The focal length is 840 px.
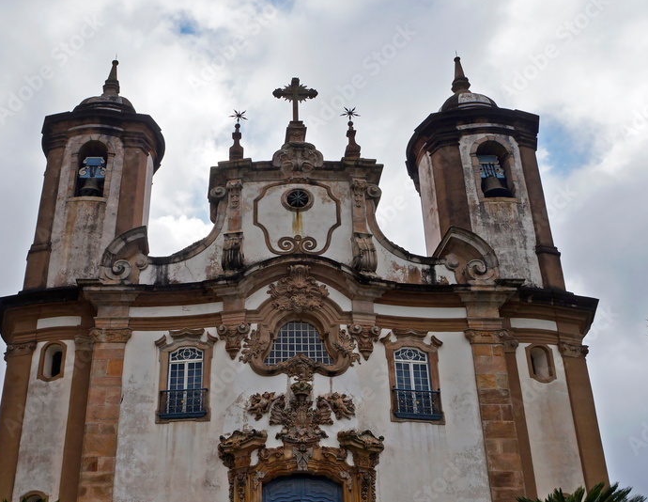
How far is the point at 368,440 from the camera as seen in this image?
47.2 ft

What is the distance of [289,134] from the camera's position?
62.9ft

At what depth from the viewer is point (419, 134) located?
2084 cm

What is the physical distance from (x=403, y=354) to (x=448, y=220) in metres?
4.34

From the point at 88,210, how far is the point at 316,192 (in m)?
5.13

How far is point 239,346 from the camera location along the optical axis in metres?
15.4

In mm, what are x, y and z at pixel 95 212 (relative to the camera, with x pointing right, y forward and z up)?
(-5083, 18631, 846)

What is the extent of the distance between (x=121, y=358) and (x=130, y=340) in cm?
42

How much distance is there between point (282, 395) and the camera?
1487 centimetres

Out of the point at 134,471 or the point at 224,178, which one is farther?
the point at 224,178

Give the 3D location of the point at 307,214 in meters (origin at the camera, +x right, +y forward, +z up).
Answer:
(-0.35, 17.64, 0.75)

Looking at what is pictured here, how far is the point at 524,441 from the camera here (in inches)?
609

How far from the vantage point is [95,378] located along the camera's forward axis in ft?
50.2

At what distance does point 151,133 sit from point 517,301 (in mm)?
9500

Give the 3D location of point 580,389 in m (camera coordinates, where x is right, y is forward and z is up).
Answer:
(4.96, 16.41, -2.68)

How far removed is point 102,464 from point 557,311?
934 centimetres

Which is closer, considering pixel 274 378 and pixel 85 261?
pixel 274 378

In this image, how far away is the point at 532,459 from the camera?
50.3 ft

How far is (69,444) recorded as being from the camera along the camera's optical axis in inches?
594

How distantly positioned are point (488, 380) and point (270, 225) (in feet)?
17.7
